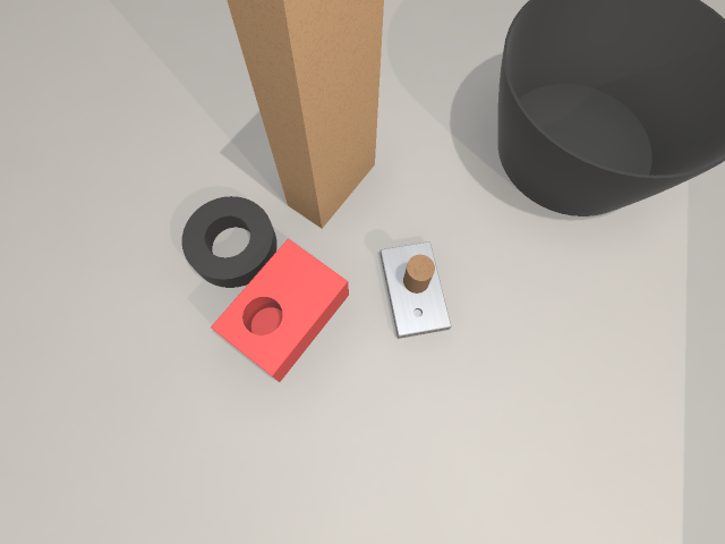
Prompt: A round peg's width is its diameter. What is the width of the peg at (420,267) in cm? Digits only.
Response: 1.8

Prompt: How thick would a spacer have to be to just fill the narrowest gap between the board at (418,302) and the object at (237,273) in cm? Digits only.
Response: 7.6

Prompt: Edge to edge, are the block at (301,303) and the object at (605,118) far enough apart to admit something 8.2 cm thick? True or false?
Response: True

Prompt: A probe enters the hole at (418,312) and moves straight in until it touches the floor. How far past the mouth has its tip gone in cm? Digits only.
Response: 0.4

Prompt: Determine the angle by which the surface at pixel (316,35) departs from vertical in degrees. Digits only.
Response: 0

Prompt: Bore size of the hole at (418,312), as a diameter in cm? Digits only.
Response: 0.6

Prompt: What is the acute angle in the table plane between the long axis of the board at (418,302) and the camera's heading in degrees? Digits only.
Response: 11

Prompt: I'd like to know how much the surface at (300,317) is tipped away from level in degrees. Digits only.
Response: 0

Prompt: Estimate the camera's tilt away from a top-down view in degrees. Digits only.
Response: 20

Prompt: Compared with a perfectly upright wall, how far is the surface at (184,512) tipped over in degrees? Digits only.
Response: 90

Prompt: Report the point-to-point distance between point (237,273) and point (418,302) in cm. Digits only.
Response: 12.6

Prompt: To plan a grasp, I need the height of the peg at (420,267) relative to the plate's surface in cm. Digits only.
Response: 2.7

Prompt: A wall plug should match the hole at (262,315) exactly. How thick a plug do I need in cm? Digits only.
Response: 2.5

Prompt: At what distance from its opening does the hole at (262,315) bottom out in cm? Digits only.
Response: 2.6

